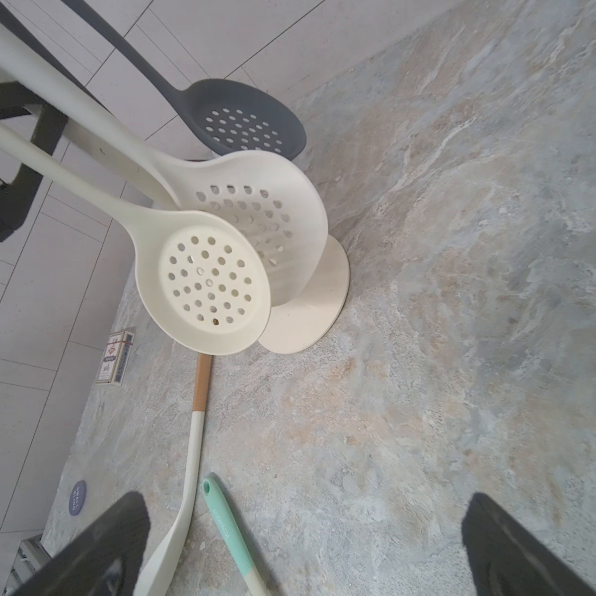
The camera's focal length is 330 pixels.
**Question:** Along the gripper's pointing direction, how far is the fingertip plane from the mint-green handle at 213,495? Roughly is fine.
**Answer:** approx. 178mm

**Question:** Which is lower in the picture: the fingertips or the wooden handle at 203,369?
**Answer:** the fingertips

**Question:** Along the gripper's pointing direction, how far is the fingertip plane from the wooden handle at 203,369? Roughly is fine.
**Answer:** approx. 296mm

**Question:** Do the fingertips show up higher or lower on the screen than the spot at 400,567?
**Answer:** higher

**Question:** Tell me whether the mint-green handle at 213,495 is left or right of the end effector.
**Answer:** left

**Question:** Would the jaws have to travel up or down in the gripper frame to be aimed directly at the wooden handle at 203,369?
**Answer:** down

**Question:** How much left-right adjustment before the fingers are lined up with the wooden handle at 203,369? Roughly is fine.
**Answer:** left by 132mm

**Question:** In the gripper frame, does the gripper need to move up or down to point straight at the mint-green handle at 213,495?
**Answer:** down

